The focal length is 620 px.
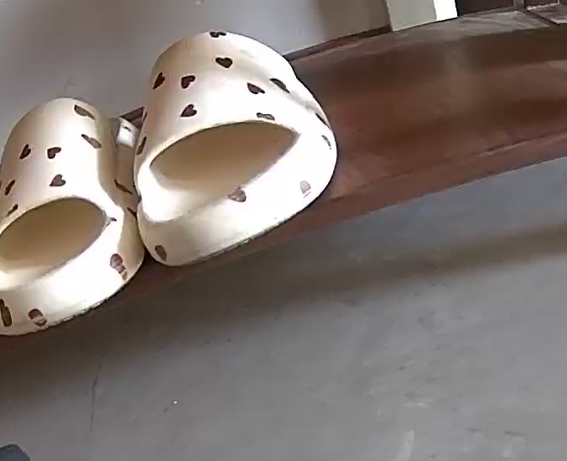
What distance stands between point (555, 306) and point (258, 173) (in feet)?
0.668

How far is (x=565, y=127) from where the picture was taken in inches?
13.68

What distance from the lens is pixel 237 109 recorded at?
336mm

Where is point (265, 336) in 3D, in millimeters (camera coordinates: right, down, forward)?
(-13, 72, 433)

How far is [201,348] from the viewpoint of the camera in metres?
0.446

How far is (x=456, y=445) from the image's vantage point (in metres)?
0.309

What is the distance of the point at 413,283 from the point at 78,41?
0.444 metres

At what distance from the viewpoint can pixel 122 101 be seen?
0.670 metres

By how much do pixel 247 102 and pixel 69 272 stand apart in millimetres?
128

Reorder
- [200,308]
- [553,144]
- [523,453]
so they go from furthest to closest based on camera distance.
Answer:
[200,308]
[553,144]
[523,453]

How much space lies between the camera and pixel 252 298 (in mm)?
473

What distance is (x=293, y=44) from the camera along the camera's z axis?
65.6 cm

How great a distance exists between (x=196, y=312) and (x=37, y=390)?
5.96 inches

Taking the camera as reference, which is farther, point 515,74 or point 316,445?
point 515,74

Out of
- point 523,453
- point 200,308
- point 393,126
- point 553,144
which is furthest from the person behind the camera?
point 200,308

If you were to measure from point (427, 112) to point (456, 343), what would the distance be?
15.5 centimetres

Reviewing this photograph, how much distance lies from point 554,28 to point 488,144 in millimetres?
217

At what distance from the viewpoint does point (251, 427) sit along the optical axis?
37.0cm

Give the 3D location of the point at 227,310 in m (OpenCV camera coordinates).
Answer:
(-0.042, 0.059, 0.471)

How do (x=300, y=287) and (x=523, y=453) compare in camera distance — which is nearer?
(x=523, y=453)

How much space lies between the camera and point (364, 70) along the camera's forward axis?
1.690 feet

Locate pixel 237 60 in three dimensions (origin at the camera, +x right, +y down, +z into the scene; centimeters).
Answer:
(-3.0, -10.1, 36.4)

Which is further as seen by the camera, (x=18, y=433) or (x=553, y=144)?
(x=18, y=433)
